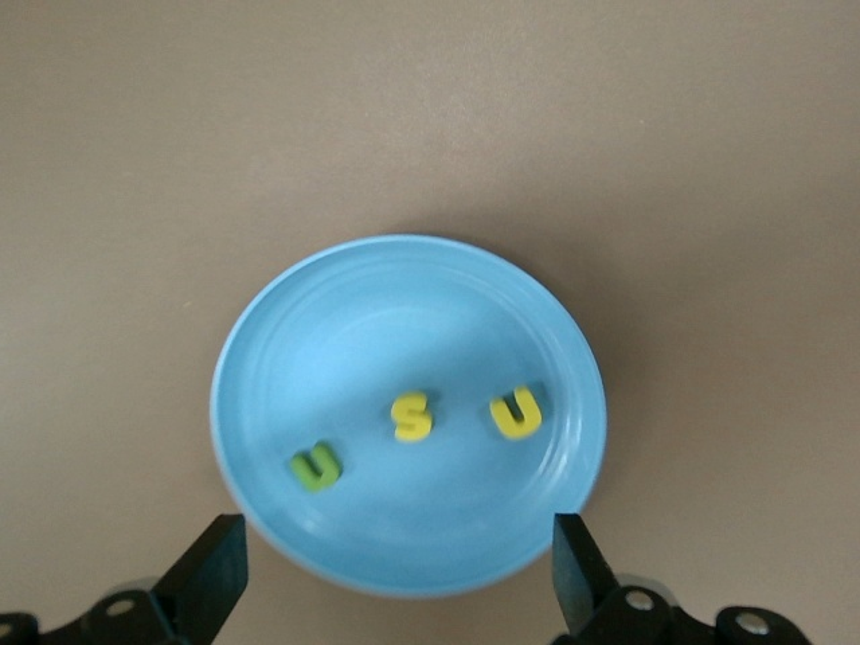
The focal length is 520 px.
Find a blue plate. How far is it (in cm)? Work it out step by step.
Pixel: (405, 337)
Opposite edges: (210, 415), (606, 415)
Apparent size = 606 - 210 = 396 px
True size ~ 19.7 cm
Distance = focal length * true size / apparent size = 520 * 19.7 / 396 = 25.9 cm
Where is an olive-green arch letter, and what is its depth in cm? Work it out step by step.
Pixel: (316, 468)
Opposite edges: (298, 479), (336, 457)
Apparent size = sqrt((336 - 298)**2 + (479 - 457)**2) = 44 px
True size ~ 2.5 cm
Distance = focal length * true size / apparent size = 520 * 2.5 / 44 = 29.5 cm
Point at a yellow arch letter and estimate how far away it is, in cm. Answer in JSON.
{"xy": [518, 413], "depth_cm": 27.5}
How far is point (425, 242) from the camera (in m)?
0.236
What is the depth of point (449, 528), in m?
0.292
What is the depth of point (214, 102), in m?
0.248
